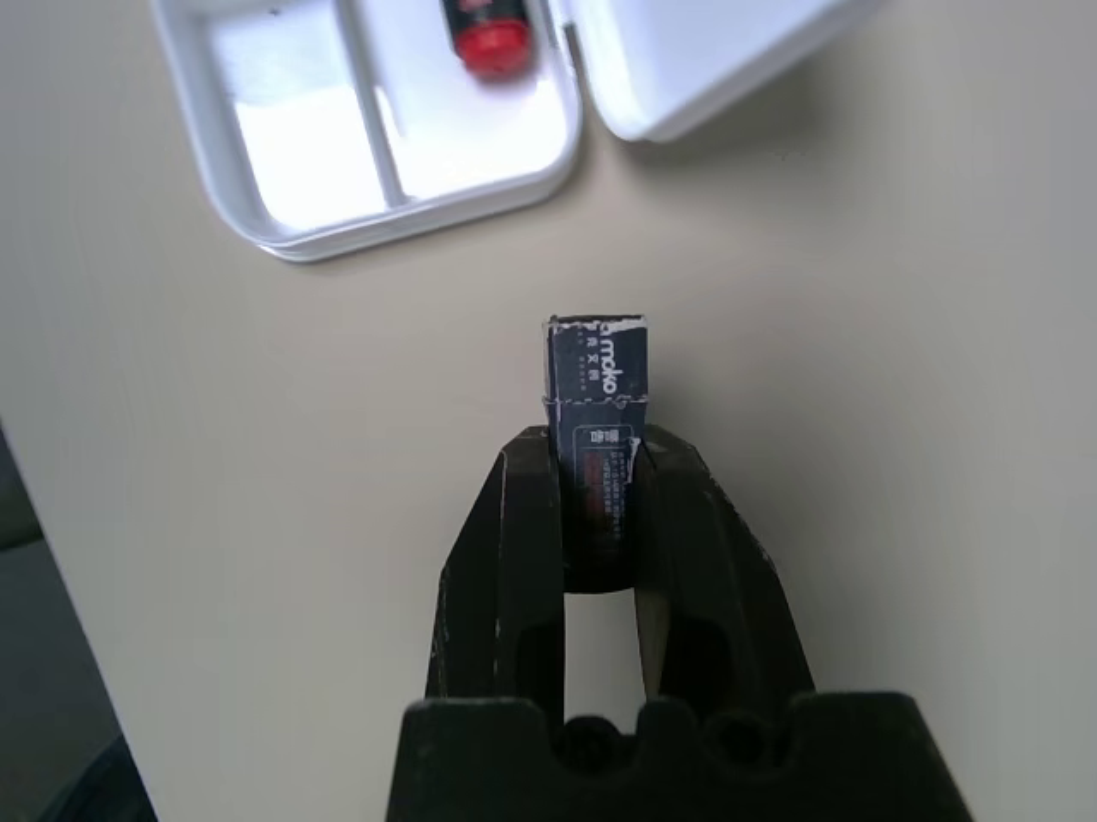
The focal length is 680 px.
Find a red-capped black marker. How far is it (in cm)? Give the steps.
Pixel: (489, 29)
Endpoints: (453, 39), (532, 39)
Span in pixels = 532 - 453 = 79 px
Real span ~ 1.8 cm
Distance = focal length * real span / span in pixels = 680 * 1.8 / 79 = 15.5 cm
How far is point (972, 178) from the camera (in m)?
0.172
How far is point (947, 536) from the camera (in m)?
0.181
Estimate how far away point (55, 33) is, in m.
0.155
